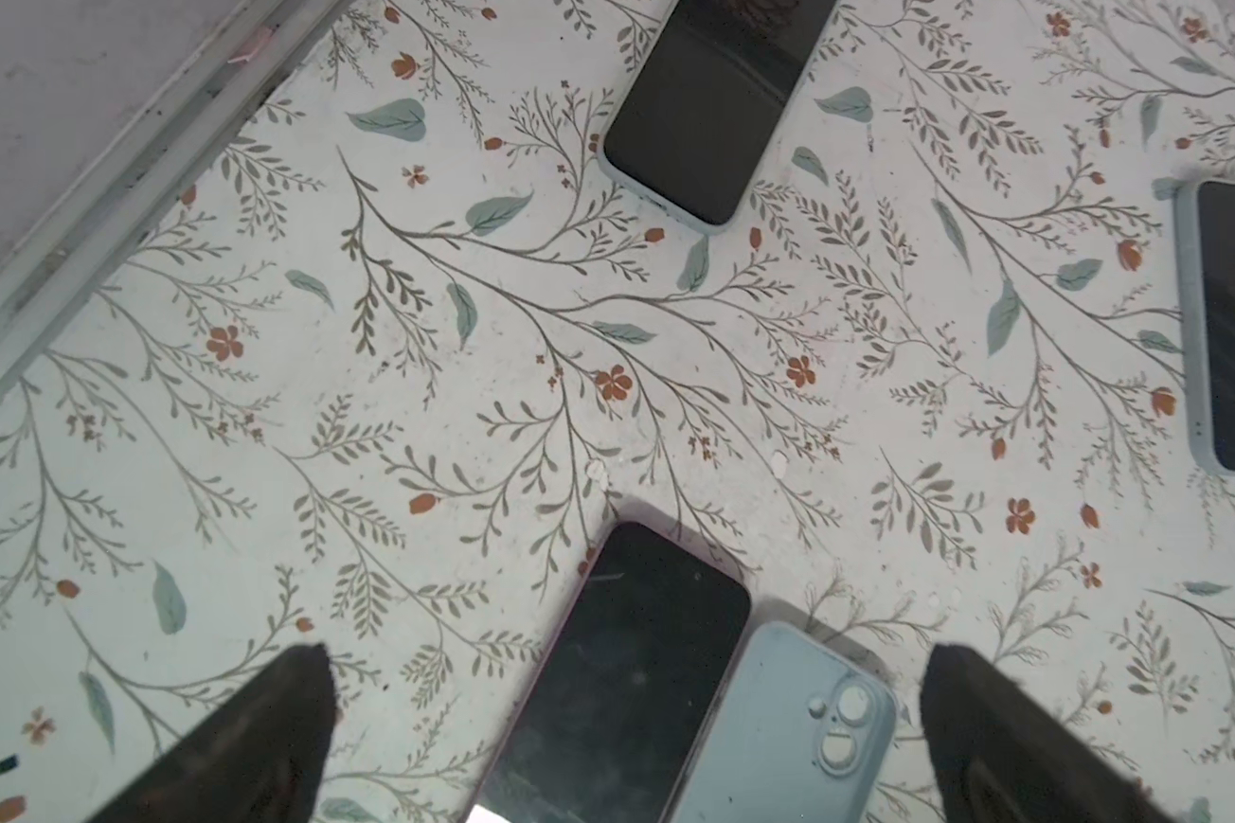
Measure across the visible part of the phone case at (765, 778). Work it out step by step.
Real size ≈ 7.8 cm
Edge pixels: (698, 750), (860, 820)
Size in the image = sqrt((860 - 698)^2 + (820 - 750)^2) = 176 px
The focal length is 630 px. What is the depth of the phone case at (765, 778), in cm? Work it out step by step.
Depth = focal length * real size / size in the image = 630 * 7.8 / 176 = 27.9 cm
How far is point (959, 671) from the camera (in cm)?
9.1
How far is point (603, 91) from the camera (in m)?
0.311
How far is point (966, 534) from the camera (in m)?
0.306
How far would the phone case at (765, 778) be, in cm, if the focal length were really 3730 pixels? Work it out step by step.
Depth = focal length * real size / size in the image = 3730 * 7.8 / 176 = 165.3 cm
